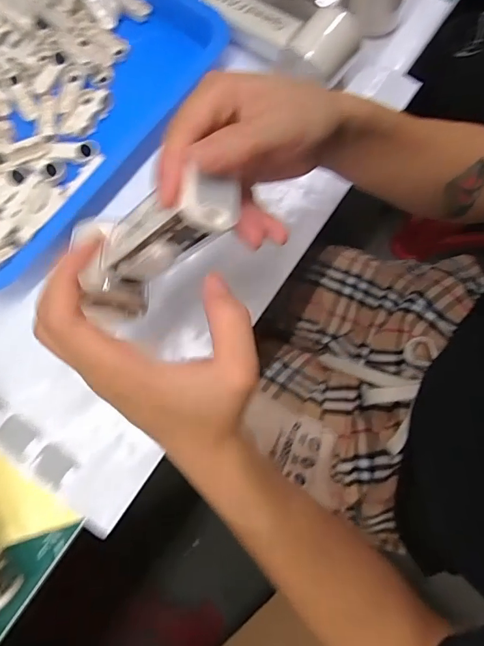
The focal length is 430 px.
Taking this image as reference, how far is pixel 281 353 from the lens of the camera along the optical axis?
1.891 feet

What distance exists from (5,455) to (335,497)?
1.169 feet

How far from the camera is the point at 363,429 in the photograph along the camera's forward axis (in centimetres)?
51.4

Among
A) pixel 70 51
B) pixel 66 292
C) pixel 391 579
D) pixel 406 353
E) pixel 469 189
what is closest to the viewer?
pixel 66 292

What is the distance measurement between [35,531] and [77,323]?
0.225 metres

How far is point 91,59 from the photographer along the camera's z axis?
0.375 meters

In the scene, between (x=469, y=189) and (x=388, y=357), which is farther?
(x=388, y=357)

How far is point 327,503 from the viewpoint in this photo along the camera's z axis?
539mm

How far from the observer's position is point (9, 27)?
0.374m

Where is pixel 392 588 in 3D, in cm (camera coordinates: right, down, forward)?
(9.6, 16.7, 30.4)

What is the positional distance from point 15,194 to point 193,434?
266mm

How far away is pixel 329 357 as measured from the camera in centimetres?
53.8

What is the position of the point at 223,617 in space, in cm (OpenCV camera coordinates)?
(-3.7, 57.6, 94.4)

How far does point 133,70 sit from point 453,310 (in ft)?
1.397

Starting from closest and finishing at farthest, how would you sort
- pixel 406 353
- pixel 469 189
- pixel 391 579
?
pixel 391 579 < pixel 469 189 < pixel 406 353

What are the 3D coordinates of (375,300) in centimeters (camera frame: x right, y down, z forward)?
(16.4, -3.2, 53.6)

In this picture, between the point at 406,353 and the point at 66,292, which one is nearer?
the point at 66,292

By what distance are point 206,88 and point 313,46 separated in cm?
19.2

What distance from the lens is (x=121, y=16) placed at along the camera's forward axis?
39.4 centimetres

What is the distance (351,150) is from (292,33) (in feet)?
0.541

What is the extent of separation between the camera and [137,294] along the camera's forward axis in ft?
0.905

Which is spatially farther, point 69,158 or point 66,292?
point 69,158

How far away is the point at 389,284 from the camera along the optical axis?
54.8cm
